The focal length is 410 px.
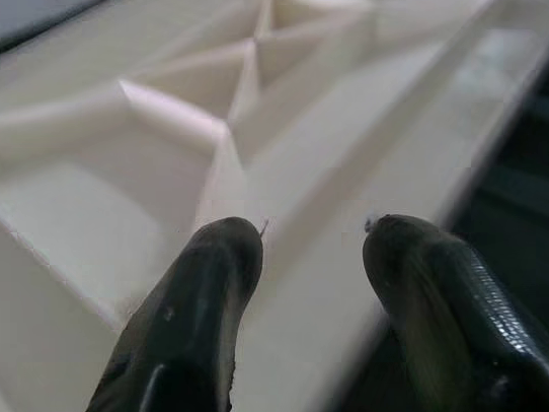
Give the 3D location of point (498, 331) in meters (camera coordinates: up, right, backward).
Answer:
(-0.017, 0.031, -0.056)

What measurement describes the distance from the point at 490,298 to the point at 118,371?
0.180ft

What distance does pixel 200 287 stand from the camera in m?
0.065

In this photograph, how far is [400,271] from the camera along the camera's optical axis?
0.079 metres

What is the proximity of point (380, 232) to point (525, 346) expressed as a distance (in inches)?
1.59

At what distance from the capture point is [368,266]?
0.095 metres

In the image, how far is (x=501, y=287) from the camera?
0.061 meters

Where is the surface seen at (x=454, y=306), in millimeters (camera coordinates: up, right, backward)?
(-15, 27, -60)

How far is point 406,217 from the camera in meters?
0.089

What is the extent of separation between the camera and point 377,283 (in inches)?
3.57

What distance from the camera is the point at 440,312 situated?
0.063 metres

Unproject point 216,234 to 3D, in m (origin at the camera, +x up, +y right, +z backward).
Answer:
(-0.006, -0.011, -0.081)

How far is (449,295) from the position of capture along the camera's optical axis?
2.43 inches

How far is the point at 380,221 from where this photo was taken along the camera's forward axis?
4.00 inches
